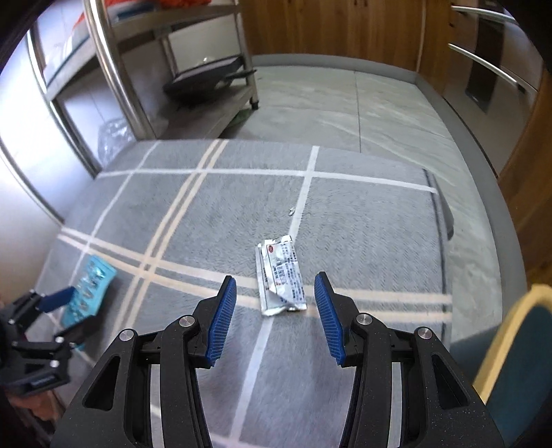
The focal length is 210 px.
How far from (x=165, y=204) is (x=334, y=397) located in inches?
9.18

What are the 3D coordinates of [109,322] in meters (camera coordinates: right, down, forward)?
(-0.157, 0.089, 0.138)

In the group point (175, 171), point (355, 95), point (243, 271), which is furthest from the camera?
point (355, 95)

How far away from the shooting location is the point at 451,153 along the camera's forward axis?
550 mm

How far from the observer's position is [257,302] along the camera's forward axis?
0.474ft

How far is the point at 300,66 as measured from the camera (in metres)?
1.129

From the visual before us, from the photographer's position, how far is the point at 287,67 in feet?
3.698

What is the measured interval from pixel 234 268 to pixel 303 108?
77.4 centimetres

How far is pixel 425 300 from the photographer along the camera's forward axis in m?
0.124

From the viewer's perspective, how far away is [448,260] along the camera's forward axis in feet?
0.449

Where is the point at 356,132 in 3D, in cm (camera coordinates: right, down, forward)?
(26.7, -32.0, 62.5)

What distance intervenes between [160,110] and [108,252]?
0.736 metres

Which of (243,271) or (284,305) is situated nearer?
(284,305)

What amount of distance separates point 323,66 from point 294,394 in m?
1.563

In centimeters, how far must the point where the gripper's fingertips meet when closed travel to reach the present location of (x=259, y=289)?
2.6

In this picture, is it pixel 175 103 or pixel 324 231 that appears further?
pixel 175 103

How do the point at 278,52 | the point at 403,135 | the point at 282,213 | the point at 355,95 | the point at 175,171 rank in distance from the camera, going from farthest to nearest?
the point at 278,52, the point at 355,95, the point at 403,135, the point at 175,171, the point at 282,213

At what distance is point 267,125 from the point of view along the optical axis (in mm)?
683

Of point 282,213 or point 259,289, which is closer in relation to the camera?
point 259,289

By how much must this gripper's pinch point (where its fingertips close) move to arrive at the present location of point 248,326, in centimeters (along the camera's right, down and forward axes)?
(-2.1, 3.2, 0.6)

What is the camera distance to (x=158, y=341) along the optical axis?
6.8cm

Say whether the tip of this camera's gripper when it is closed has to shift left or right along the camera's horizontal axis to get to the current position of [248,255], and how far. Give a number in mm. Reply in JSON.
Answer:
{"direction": "left", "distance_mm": 24}

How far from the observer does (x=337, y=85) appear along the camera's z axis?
881mm

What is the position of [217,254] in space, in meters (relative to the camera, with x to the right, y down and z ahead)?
(-0.049, 0.022, 0.169)

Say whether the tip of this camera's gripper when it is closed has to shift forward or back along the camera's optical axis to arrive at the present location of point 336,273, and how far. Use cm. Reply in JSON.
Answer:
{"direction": "forward", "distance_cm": 2.0}

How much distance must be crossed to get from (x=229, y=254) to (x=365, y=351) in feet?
0.429

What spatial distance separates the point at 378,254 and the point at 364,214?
3.9 centimetres
